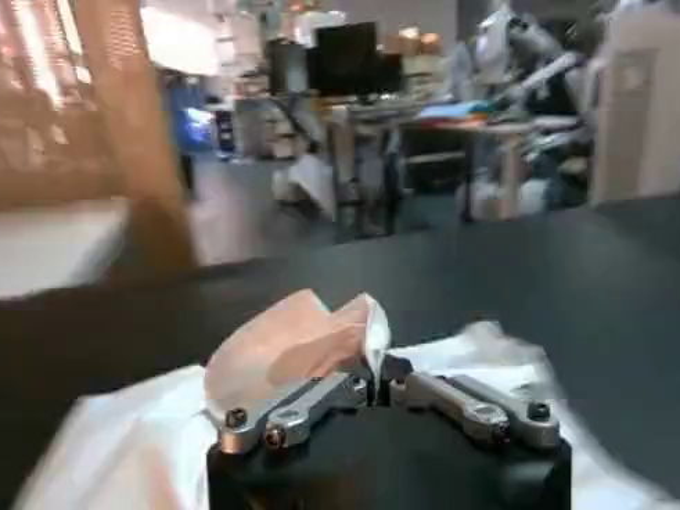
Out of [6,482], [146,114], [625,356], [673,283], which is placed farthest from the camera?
[146,114]

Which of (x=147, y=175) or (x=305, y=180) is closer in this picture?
(x=147, y=175)

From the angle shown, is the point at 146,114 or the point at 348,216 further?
the point at 348,216

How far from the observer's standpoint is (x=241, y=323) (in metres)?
0.487

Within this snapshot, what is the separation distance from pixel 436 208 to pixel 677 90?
2366 millimetres

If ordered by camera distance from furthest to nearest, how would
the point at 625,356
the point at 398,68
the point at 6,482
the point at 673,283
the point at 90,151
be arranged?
the point at 398,68 > the point at 90,151 > the point at 673,283 > the point at 625,356 > the point at 6,482

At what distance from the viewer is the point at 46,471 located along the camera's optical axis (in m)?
0.321

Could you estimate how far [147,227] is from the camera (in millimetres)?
1128

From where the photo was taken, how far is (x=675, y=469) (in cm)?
27.1

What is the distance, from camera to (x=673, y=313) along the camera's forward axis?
42.5 centimetres

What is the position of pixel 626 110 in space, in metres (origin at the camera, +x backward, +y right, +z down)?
(-1.448, 0.928, -0.468)

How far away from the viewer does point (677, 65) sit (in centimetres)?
123.4

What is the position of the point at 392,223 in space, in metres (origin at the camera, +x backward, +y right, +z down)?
(-2.512, 0.291, -0.171)

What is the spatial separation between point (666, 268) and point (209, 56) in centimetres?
708.5

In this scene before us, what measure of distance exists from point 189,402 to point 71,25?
1090mm

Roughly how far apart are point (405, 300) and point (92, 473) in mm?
321

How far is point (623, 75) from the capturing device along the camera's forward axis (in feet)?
4.749

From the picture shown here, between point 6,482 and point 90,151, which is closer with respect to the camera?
point 6,482

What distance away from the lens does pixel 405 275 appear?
1.841 ft

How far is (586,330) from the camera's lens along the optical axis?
415 millimetres

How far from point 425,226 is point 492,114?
1.340 meters

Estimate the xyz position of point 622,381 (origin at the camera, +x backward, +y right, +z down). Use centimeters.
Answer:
(-34.6, 21.9, 9.8)

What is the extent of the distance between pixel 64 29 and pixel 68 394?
102.0cm
